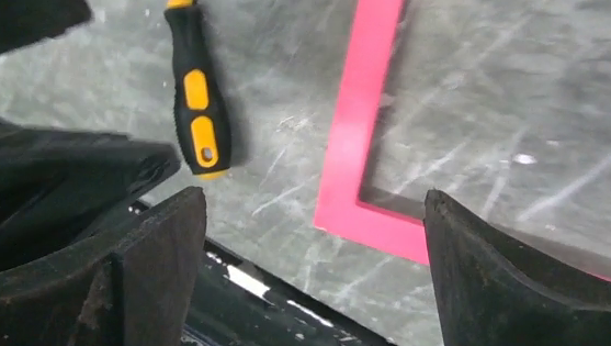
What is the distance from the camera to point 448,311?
117mm

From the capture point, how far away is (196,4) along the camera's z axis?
0.270 metres

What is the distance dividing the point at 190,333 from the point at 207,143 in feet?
0.478

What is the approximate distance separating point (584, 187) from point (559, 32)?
0.254ft

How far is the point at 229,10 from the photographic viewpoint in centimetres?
27.2

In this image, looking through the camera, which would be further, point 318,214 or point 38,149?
point 318,214

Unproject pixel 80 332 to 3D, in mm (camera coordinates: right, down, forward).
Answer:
(-36, 25, 80)

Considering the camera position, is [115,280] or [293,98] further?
[293,98]

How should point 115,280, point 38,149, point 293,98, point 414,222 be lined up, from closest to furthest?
point 115,280 → point 38,149 → point 414,222 → point 293,98

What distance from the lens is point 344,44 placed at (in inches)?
9.97

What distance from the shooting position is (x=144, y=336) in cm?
10.6

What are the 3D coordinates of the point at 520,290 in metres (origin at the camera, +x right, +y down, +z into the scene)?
(0.033, 0.018, 0.072)

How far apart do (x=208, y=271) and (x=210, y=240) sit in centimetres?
2.1

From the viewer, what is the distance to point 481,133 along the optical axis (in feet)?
0.789

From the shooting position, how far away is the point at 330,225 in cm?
26.3

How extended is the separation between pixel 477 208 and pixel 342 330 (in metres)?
0.115

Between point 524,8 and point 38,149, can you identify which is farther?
point 524,8

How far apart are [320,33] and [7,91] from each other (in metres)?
0.241

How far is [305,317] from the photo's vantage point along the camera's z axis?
1.002 feet

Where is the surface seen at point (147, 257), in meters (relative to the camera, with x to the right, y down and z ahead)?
(-0.034, 0.018, 0.106)

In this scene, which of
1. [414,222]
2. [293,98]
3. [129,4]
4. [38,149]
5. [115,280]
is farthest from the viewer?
[129,4]

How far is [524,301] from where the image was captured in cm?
7.0

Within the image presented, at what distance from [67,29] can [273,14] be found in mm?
108
